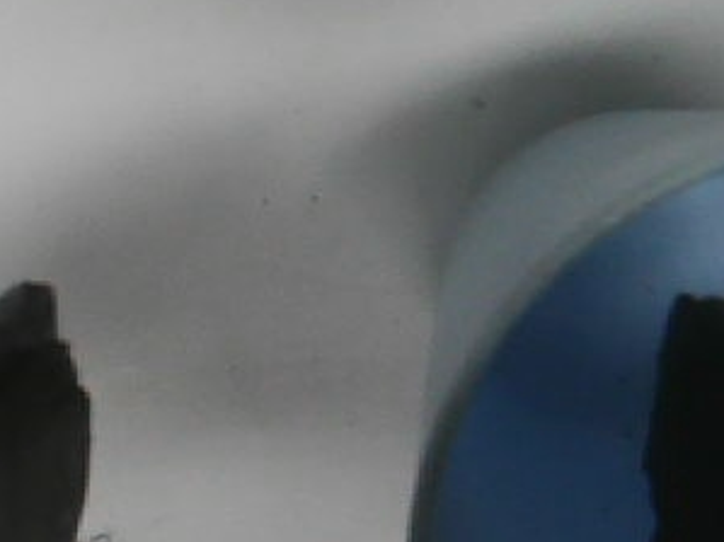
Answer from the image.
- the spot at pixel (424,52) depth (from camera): 0.17 m
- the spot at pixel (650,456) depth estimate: 0.12 m
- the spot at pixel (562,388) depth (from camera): 0.18 m
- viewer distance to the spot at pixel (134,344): 0.18 m
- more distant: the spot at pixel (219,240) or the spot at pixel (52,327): the spot at pixel (219,240)
